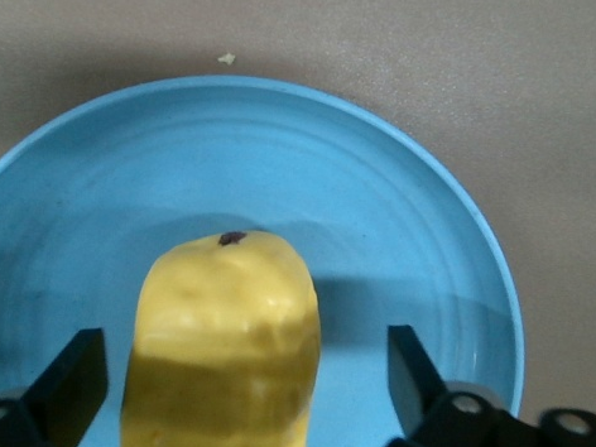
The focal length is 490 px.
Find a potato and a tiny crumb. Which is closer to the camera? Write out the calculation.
Potato: at (224, 349), depth ≈ 12.6 cm
Tiny crumb: at (227, 58), depth ≈ 16.3 cm
Depths: 12.6 < 16.3
Answer: potato
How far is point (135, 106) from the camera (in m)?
0.15
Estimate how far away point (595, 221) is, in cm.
17.4
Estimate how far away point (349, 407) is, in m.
0.18
